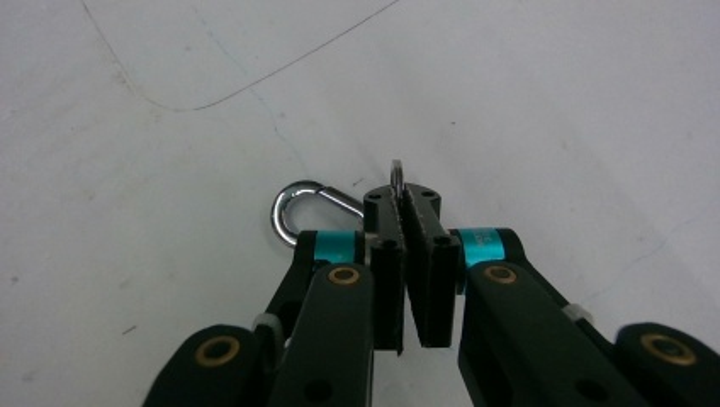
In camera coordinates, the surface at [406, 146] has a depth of 13.2 centimeters.
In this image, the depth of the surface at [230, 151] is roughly 13.3 centimeters.
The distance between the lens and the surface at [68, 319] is 11.9 centimeters.
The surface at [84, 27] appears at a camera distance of 14.9 centimeters.
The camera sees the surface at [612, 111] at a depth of 13.4 centimeters.
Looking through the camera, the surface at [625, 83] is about 13.6 centimeters away.
